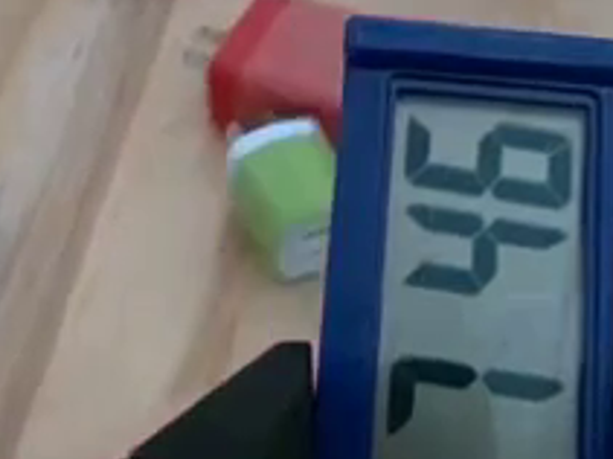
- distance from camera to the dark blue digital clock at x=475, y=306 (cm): 10.0
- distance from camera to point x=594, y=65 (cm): 10.2
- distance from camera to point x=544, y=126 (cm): 10.3
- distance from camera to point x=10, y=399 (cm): 24.7
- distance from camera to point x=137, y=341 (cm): 25.7
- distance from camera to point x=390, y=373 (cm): 9.9
